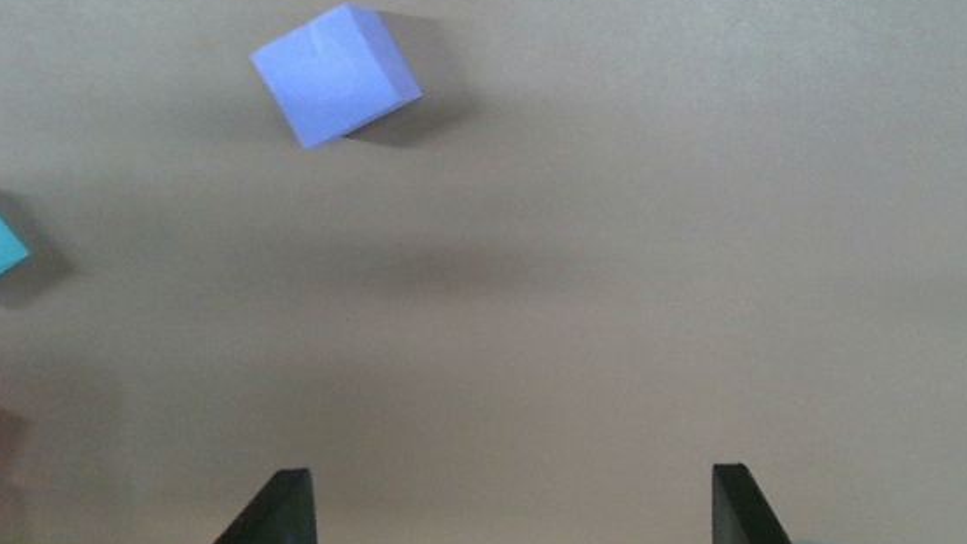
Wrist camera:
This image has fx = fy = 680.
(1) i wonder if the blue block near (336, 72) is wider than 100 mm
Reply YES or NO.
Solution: NO.
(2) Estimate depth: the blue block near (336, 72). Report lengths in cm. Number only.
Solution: 36.9
